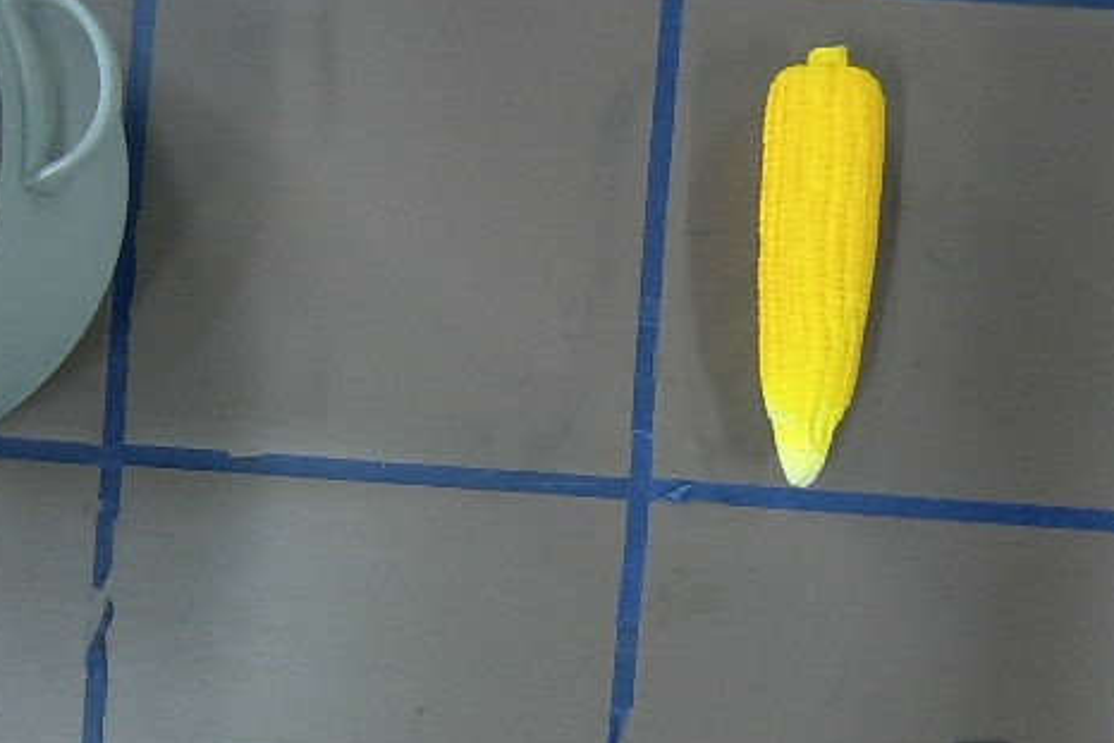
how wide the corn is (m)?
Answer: 0.048 m
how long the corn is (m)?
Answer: 0.190 m
